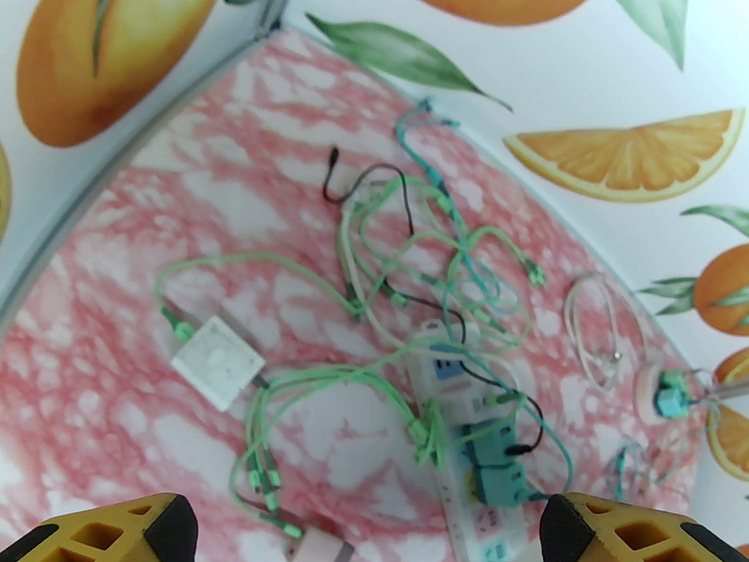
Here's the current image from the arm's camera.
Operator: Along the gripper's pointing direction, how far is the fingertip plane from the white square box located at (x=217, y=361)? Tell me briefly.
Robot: Around 196 mm forward.
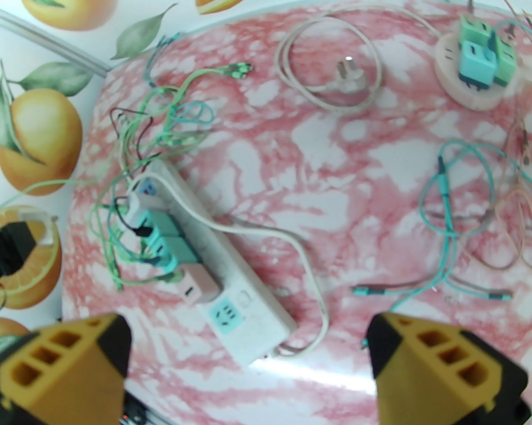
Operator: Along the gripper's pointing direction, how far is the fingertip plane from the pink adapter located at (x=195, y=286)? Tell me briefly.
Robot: Around 134 mm forward.
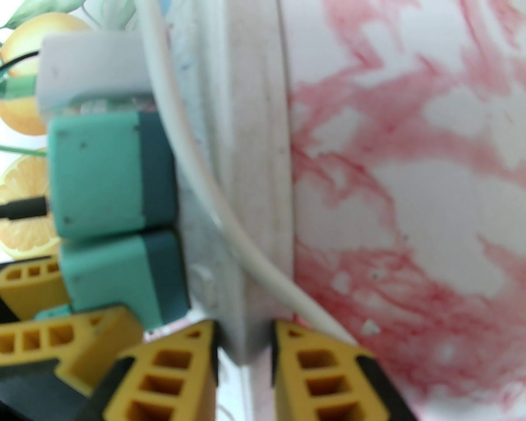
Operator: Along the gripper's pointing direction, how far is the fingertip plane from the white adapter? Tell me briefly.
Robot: Around 32 mm forward.
